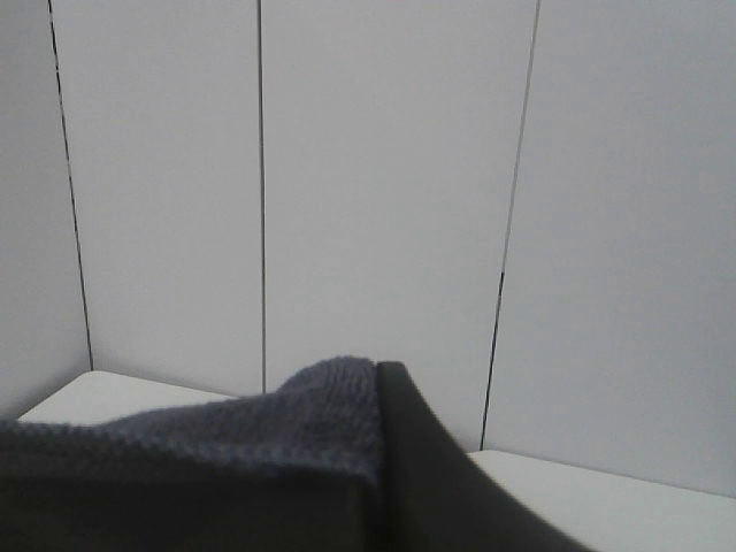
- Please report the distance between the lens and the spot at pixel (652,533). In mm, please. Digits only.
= 636
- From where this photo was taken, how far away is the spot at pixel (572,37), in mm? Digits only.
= 578
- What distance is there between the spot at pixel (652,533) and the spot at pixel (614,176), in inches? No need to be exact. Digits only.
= 15
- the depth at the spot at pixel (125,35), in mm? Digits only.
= 698
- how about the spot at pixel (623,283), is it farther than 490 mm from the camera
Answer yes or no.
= yes
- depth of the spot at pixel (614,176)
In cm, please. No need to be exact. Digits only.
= 61
